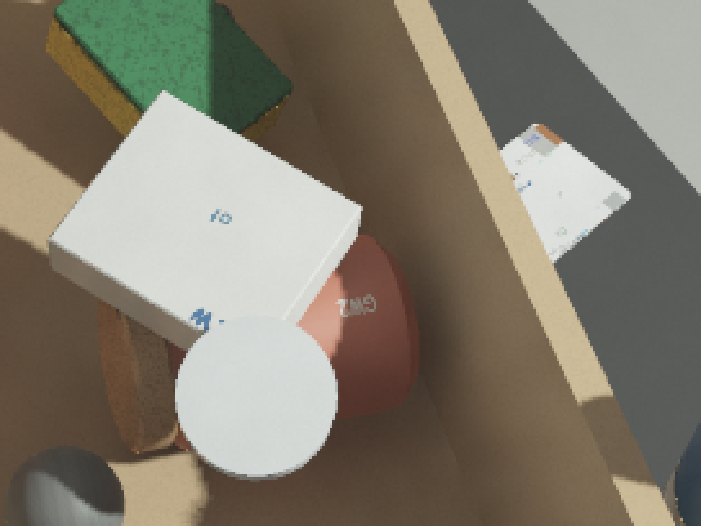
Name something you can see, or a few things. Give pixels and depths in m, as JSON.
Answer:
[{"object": "ball", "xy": [65, 506], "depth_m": 0.698}]

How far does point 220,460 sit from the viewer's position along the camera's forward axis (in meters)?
0.666

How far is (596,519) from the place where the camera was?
0.663 meters

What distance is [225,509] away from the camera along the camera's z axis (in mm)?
753

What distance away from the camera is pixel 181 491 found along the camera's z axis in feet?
2.475
